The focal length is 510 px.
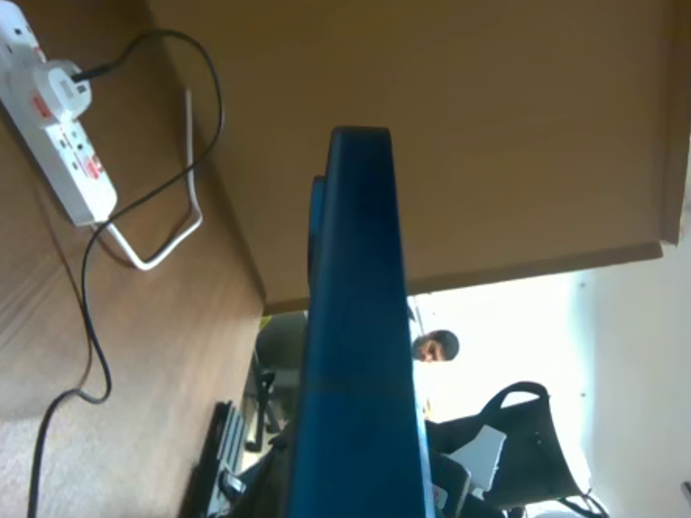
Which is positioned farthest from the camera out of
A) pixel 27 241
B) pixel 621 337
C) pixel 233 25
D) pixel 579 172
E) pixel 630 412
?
pixel 630 412

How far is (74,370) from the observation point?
0.469 metres

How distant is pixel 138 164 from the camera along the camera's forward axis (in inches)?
26.03

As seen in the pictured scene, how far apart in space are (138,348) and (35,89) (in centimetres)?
28.8

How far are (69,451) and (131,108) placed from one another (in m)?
0.438

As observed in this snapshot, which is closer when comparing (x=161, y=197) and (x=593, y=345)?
(x=161, y=197)

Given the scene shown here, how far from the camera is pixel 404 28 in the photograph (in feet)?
2.543

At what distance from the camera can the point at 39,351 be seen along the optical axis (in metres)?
0.434

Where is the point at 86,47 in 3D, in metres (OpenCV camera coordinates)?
(-0.307, -0.251, 0.603)

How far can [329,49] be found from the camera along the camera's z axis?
800mm

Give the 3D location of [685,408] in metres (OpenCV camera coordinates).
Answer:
(2.203, 0.965, 3.214)

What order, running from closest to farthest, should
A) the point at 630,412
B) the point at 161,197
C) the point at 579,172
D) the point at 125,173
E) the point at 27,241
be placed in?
the point at 27,241
the point at 125,173
the point at 161,197
the point at 579,172
the point at 630,412

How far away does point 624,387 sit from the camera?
3208 millimetres

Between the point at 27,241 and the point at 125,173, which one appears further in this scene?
the point at 125,173

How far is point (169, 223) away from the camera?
2.328 ft

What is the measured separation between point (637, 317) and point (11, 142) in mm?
3278

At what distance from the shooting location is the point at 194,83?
0.850 metres

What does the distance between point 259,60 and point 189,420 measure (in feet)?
1.833

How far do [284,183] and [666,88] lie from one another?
0.644 metres

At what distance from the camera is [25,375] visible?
16.30 inches

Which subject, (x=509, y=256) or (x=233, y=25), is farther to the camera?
(x=509, y=256)

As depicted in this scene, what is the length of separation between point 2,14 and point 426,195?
661mm

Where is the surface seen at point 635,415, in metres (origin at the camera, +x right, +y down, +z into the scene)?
(1.924, 1.040, 3.299)
